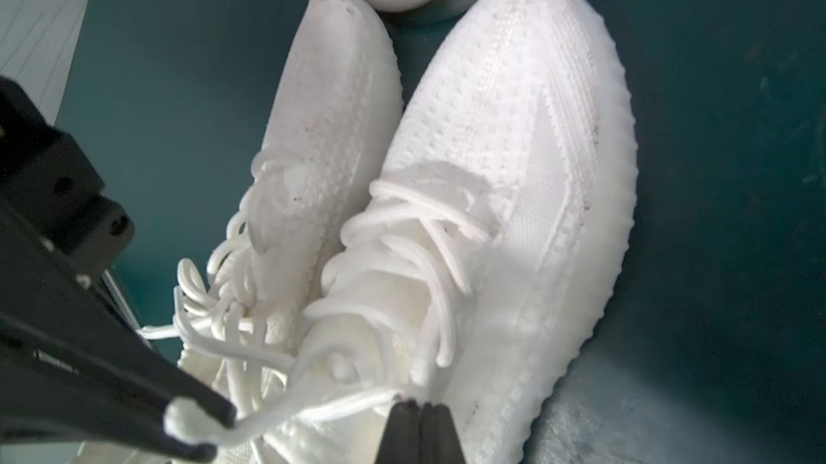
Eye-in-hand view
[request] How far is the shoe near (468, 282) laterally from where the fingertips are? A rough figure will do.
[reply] My estimate is 2 cm right.
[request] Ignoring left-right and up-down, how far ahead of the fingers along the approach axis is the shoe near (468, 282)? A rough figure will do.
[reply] The shoe near (468, 282): 4 cm.
